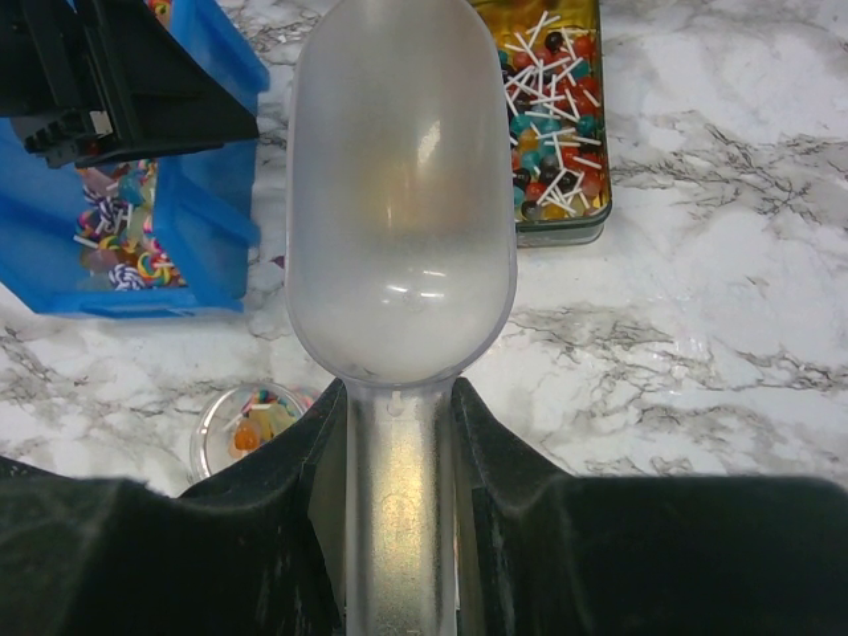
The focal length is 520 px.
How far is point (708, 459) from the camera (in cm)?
33.0
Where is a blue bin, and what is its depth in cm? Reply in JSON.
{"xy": [207, 231], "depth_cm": 34.4}
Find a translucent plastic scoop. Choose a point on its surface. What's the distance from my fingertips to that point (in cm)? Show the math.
Where the fingertips would meet: pixel (407, 390), depth: about 14.9 cm
Translucent plastic scoop: pixel (402, 257), depth: about 12.3 cm
Forward = object depth - fingertip depth = 12.3 - 14.9 = -2.6 cm
Right of the fingertips: about 0.0 cm
Down from the fingertips: about -3.5 cm
Distance = sqrt(forward^2 + right^2 + down^2) = sqrt((-2.6)^2 + 0.0^2 + (-3.5)^2) = 4.4 cm
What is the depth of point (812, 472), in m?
0.317
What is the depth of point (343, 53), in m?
0.134
